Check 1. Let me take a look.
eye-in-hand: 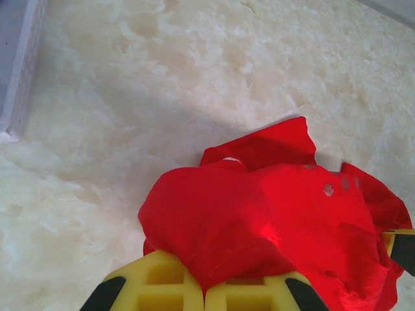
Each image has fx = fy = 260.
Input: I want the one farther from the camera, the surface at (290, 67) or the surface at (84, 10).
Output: The surface at (290, 67)
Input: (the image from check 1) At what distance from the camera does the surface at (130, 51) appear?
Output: Approximately 0.307 m
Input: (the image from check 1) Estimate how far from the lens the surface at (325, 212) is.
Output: Approximately 0.331 m
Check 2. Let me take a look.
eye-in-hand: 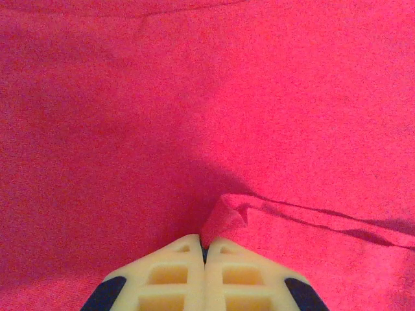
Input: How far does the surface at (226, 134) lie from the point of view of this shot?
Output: Approximately 0.110 m
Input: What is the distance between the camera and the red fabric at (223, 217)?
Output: Approximately 0.108 m
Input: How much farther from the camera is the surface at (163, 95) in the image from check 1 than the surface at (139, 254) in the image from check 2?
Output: 0.212 m
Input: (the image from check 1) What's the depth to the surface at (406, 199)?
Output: Approximately 0.496 m
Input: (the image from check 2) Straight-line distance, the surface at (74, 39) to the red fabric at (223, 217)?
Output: Approximately 0.093 m
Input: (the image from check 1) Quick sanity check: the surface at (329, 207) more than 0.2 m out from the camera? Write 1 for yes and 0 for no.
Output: 1
